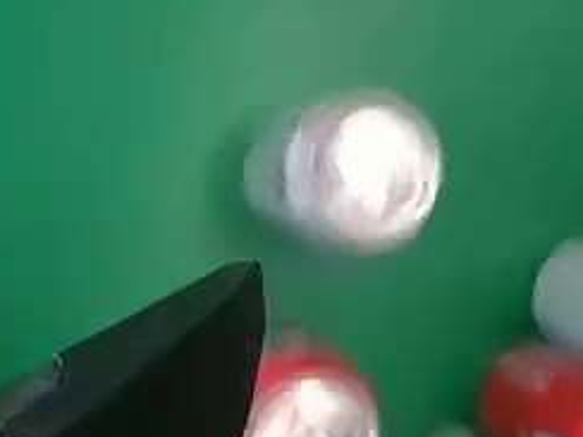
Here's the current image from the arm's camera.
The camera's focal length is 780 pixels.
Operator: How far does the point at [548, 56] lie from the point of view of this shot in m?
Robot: It's roughly 0.439 meters from the lens.
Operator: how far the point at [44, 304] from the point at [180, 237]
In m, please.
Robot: I'd say 0.068 meters.
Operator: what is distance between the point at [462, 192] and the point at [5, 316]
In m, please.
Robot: Approximately 0.238 meters.
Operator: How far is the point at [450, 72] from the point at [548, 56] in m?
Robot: Roughly 0.065 meters.
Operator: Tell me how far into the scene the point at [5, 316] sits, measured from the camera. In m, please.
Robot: It's roughly 0.393 meters from the lens.
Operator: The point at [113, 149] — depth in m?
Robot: Roughly 0.395 meters from the viewpoint.
